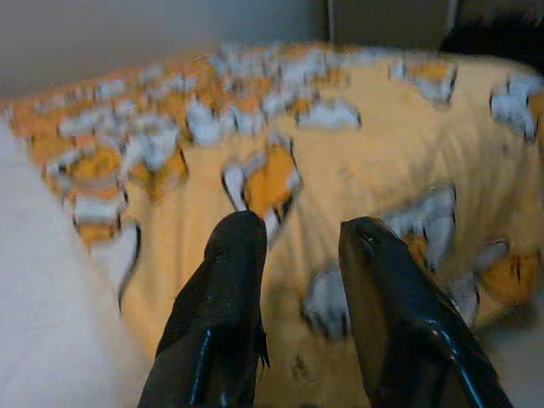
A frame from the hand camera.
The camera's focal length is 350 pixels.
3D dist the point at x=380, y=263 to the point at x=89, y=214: 499 mm
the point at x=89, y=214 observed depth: 484 mm
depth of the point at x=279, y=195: 425 mm
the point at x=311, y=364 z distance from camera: 380 mm
